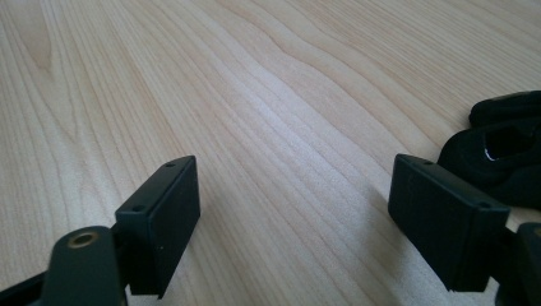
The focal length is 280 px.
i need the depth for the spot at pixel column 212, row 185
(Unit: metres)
0.11 meters
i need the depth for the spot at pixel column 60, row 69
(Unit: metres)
0.14 meters
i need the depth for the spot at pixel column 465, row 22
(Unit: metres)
0.16 meters
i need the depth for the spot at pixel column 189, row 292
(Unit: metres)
0.09 meters
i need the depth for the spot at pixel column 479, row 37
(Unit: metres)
0.15 meters
